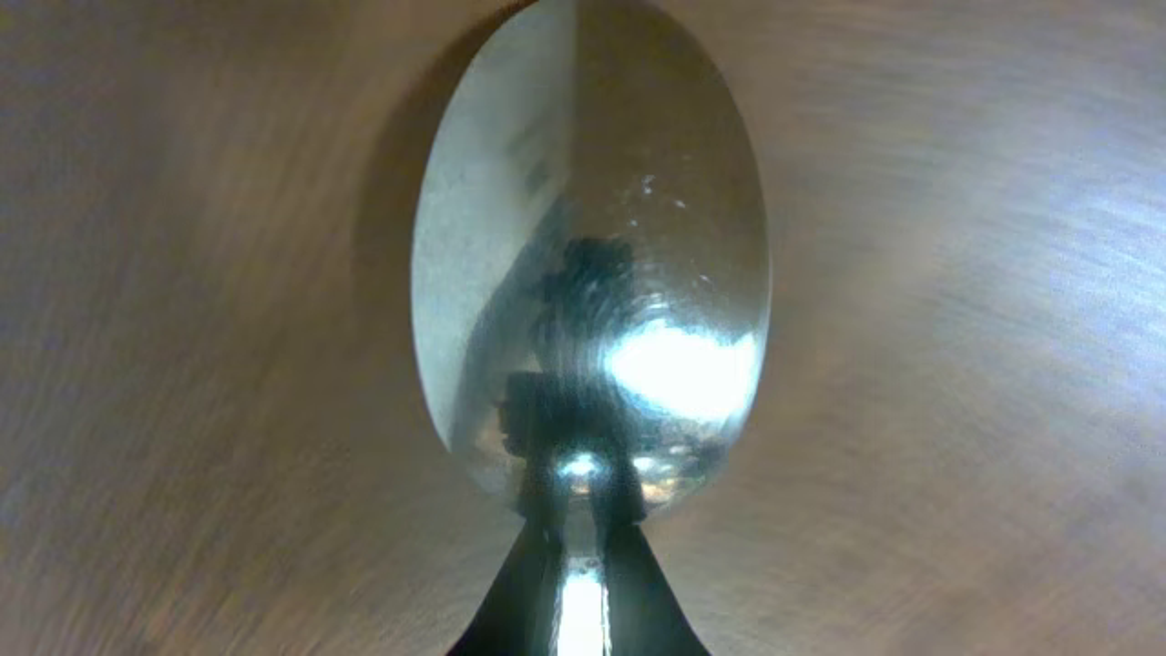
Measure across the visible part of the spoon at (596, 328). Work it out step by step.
Real span ≈ 5.0 cm
Endpoints: (414, 328), (766, 328)
Span in the image = 766 − 414 = 352 px
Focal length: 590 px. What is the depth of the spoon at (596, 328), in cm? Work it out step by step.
Distance = focal length × real span ÷ span in the image = 590 × 5.0 ÷ 352 = 8.4 cm
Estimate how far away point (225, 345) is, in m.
0.095
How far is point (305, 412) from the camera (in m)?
0.098
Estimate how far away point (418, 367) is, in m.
0.092
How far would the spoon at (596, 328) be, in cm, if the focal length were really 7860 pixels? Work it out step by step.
Distance = focal length × real span ÷ span in the image = 7860 × 5.0 ÷ 352 = 111.6 cm
